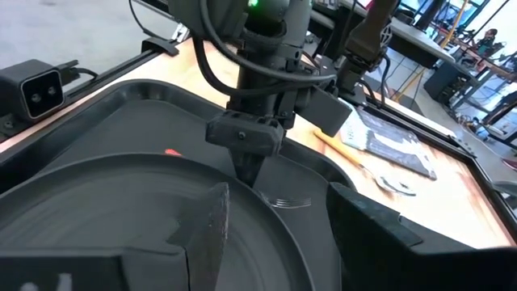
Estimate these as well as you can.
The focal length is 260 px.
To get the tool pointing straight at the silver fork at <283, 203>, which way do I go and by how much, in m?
0.022 meters right, 0.122 meters down

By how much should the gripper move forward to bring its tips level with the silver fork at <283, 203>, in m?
about 0.181 meters

